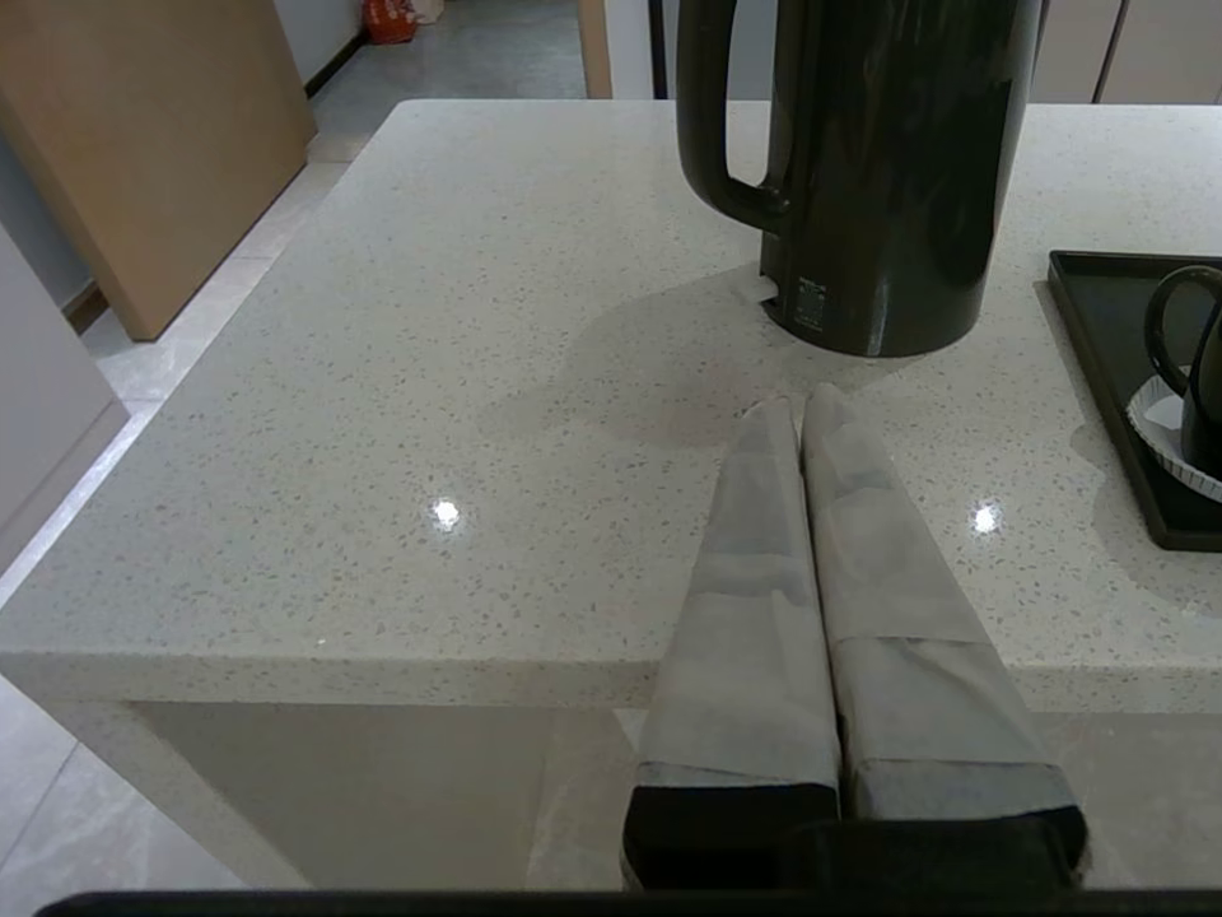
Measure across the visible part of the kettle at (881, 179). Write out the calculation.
Actual span: about 17.1 cm
Edge pixels: (685, 179), (1008, 179)
Apparent span = 1008 - 685 = 323 px
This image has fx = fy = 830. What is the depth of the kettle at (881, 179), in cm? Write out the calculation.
Depth = focal length * actual span / apparent span = 830 * 17.1 / 323 = 43.9 cm
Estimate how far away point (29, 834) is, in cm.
114.1
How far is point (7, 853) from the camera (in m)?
1.126
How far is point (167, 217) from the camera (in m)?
2.097
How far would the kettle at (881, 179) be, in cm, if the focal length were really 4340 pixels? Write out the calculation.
Depth = focal length * actual span / apparent span = 4340 * 17.1 / 323 = 229.8 cm
